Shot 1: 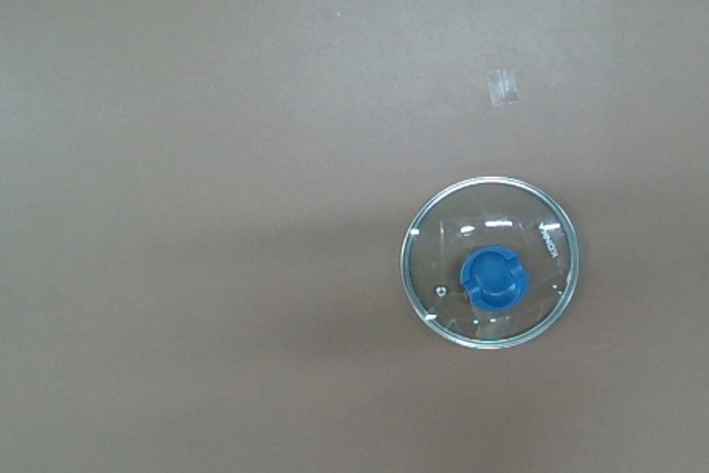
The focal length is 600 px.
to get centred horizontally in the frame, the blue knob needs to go left.
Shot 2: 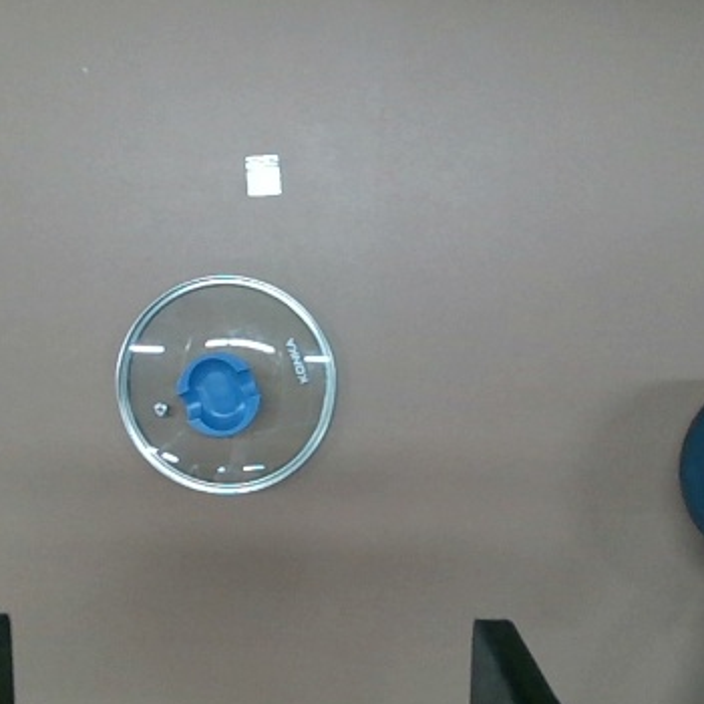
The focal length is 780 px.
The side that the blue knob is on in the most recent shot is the left.
